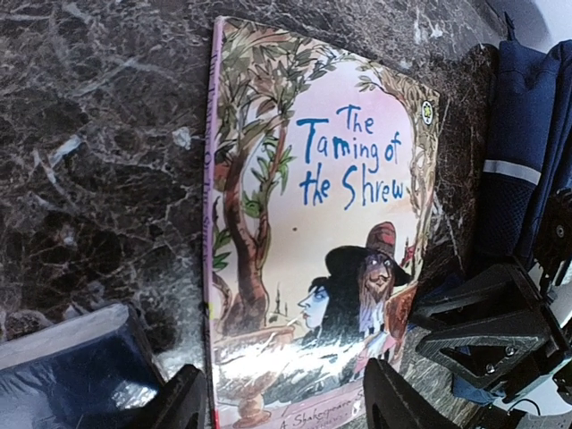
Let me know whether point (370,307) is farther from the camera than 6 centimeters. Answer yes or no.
yes
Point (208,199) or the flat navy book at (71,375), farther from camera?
Point (208,199) is further.
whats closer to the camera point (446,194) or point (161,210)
Going with point (161,210).
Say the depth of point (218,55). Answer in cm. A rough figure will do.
Approximately 9 centimeters.
